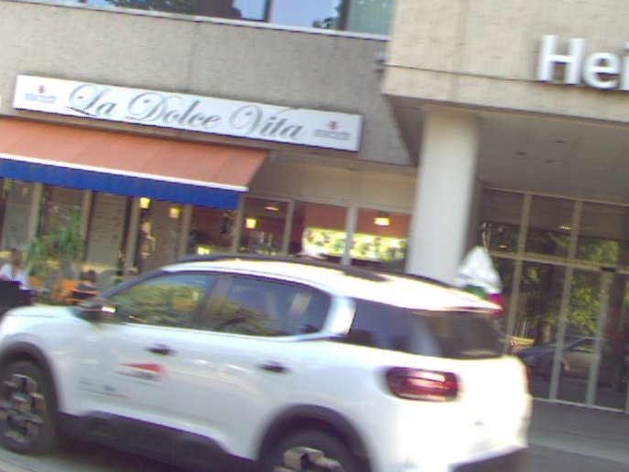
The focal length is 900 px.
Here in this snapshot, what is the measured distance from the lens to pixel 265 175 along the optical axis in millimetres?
16507

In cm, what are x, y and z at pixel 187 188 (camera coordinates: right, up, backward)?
(-197, 70, -1436)

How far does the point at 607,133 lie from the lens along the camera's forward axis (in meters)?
10.1

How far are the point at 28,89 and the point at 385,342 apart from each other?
12.1 metres

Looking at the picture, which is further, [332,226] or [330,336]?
[332,226]

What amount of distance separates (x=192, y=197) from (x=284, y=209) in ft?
13.9

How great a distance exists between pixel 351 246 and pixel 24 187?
6.40 meters

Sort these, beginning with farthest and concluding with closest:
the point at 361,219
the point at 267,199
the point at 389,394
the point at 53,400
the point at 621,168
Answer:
the point at 361,219, the point at 267,199, the point at 621,168, the point at 53,400, the point at 389,394

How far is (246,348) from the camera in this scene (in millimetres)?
5841

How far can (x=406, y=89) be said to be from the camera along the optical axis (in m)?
10.0

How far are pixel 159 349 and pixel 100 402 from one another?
0.63 m

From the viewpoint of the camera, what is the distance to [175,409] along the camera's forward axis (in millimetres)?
6093

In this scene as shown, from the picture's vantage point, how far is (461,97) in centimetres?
988

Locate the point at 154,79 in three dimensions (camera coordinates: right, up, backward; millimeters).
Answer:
(-2680, 2531, -15658)

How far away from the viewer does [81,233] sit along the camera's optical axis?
17040 mm

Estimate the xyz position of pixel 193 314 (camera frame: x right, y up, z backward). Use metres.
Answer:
(-0.83, -0.53, -6.30)

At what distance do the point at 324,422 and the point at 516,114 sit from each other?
5.85 m

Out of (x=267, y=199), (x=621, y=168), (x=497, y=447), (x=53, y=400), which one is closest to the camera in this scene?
(x=497, y=447)

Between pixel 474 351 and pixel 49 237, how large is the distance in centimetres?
1314

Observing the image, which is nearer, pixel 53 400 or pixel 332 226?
pixel 53 400

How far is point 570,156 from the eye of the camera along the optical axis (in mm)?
11797

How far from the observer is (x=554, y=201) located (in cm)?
1585

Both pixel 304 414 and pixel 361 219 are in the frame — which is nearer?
pixel 304 414
